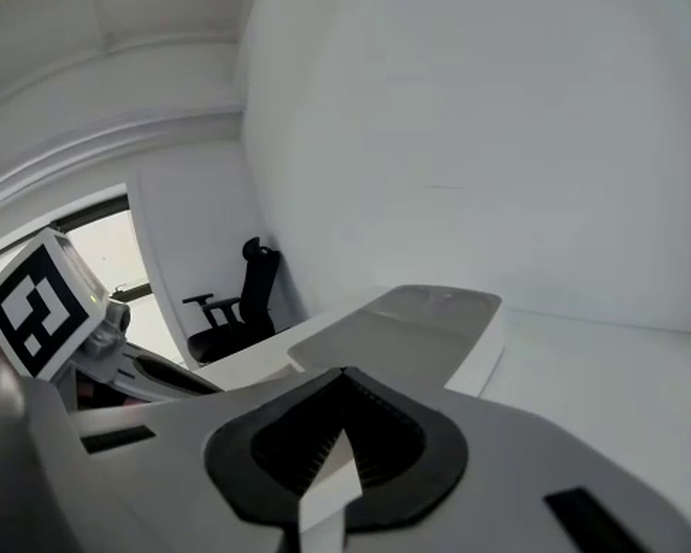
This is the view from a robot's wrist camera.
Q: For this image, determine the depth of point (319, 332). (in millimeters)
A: About 311 millimeters.
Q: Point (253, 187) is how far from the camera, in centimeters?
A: The depth is 165.4 centimeters.
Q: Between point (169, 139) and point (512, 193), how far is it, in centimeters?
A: Just about 215.0 centimeters.
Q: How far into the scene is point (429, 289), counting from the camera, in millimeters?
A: That's 354 millimeters.
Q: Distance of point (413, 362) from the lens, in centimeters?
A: It's about 20.1 centimeters away.
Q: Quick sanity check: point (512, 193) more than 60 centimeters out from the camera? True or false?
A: False
